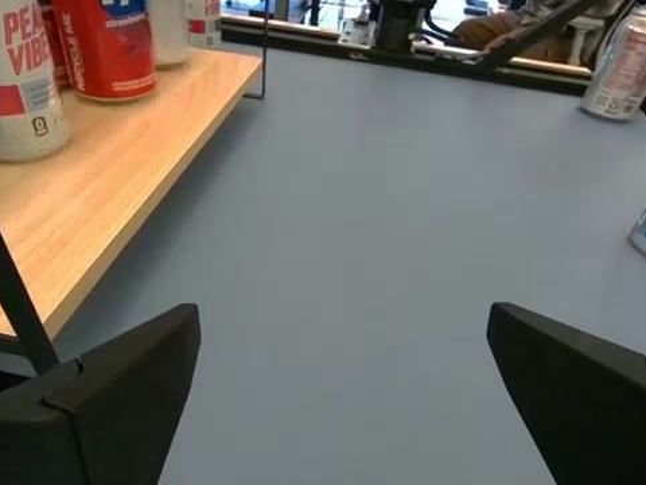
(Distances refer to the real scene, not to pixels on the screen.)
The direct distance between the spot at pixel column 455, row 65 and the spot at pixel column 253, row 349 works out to 0.603 m.
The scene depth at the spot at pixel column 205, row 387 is 0.211 m.
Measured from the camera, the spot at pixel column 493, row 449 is 0.208 m away.
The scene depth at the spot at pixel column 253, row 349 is 0.234 m.
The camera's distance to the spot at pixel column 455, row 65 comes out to 0.678 m.
